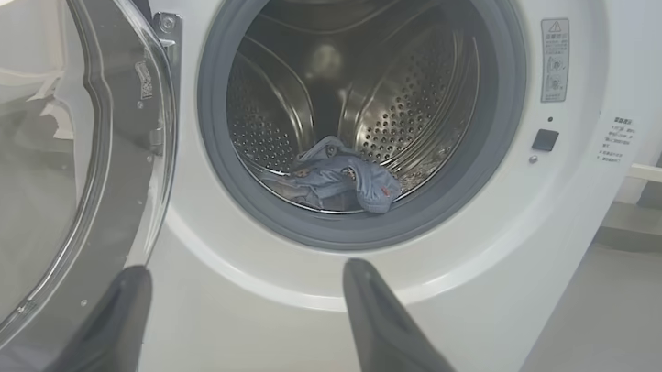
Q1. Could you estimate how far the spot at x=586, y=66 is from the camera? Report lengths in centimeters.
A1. approximately 49.0 centimeters

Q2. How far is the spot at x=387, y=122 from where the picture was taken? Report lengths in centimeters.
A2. approximately 83.9 centimeters

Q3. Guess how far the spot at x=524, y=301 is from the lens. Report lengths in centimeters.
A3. approximately 57.8 centimeters

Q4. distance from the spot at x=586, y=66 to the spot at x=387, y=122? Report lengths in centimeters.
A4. approximately 38.0 centimeters

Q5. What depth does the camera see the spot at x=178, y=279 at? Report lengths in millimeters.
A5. approximately 513 millimeters

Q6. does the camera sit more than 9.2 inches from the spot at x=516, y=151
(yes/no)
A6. yes

